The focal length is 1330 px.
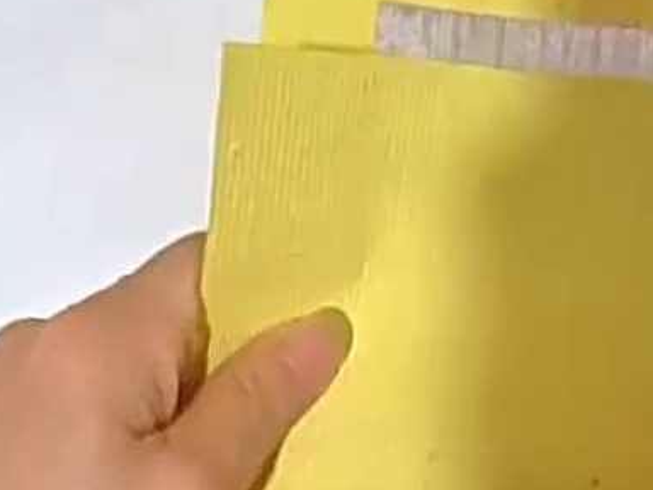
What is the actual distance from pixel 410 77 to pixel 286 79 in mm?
28

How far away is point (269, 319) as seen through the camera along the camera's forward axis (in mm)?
298

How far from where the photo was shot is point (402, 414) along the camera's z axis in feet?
0.973

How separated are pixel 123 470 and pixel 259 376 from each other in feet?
0.128

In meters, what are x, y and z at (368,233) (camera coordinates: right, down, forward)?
(0.009, -0.002, 0.296)

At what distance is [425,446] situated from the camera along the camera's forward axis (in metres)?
0.295

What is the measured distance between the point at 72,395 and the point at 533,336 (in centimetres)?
9.8

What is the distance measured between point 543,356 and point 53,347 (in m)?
0.102

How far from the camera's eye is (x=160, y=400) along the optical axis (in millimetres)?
271

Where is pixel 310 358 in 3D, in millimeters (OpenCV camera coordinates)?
(-3, 25, 296)

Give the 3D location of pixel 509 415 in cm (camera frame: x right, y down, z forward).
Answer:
(4.0, 3.8, 29.2)

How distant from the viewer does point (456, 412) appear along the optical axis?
0.294 meters

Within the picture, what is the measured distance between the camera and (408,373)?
0.297 meters

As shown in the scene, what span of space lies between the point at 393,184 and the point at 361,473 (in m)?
0.065

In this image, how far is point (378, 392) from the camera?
29.8 centimetres

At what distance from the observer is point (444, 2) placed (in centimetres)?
33.8

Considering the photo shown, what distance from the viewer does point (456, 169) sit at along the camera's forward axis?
29.5cm

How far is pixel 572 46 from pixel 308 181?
88 mm
